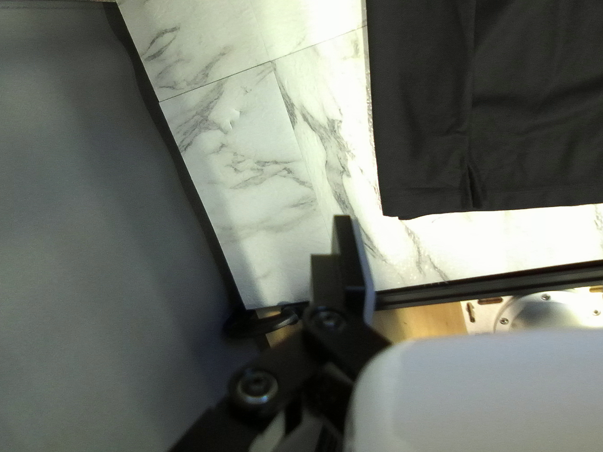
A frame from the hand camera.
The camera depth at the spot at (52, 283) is 42.5 cm.
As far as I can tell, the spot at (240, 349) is 68.4 cm from the camera.
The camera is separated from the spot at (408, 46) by 46.4 cm.
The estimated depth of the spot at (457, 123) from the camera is 47.9 cm.
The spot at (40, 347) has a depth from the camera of 40.2 cm.
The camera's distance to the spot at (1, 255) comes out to 38.5 cm.
